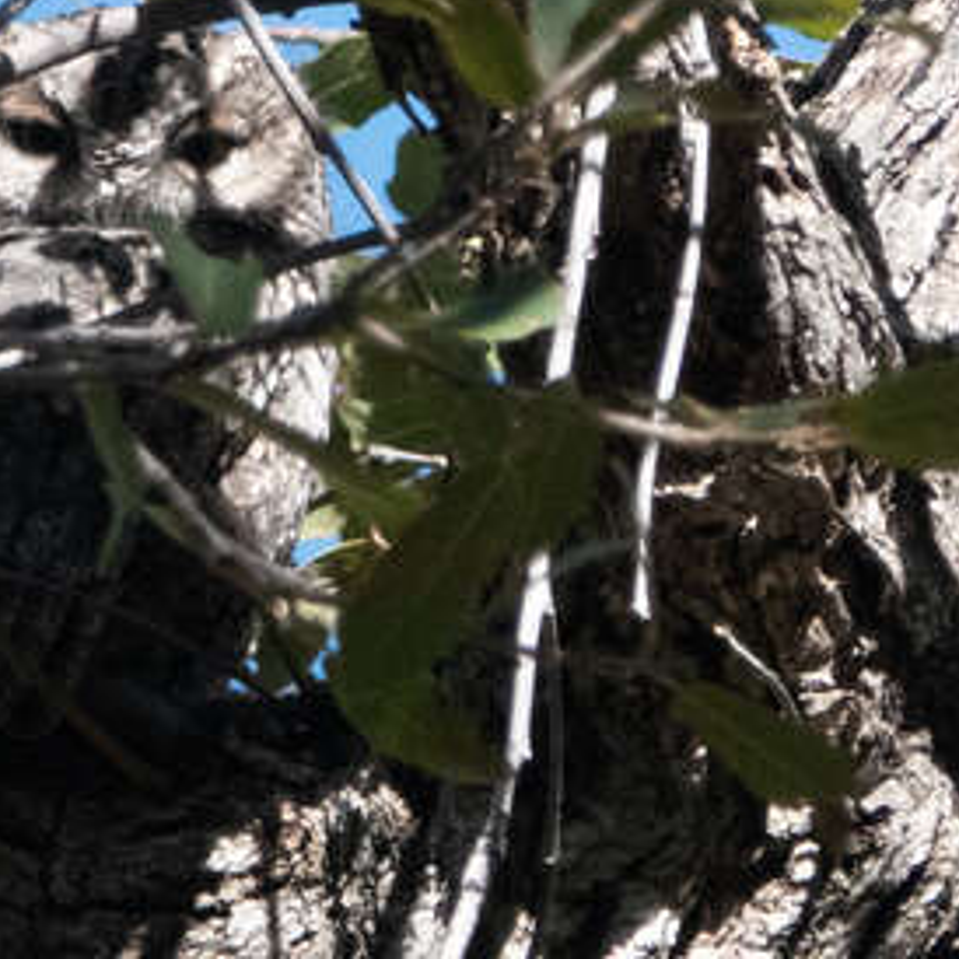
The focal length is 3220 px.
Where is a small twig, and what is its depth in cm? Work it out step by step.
Position in the image: (670, 351)
Endpoints: (635, 614), (705, 124)
Size in the image = sqrt((705 - 635)**2 + (614 - 124)**2) = 495 px
Physical size ~ 11.3 cm
Depth = focal length * physical size / size in the image = 3220 * 11.3 / 495 = 73.5 cm
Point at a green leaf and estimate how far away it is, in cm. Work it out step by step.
Position in the image: (470, 540)
Endpoints: (358, 673), (586, 407)
Size in the image = sqrt((586 - 358)**2 + (673 - 407)**2) = 350 px
Physical size ~ 6.0 cm
Depth = focal length * physical size / size in the image = 3220 * 6.0 / 350 = 55.2 cm
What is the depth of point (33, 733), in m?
0.871
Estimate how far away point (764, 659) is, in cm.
81.5
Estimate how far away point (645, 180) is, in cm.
76.3
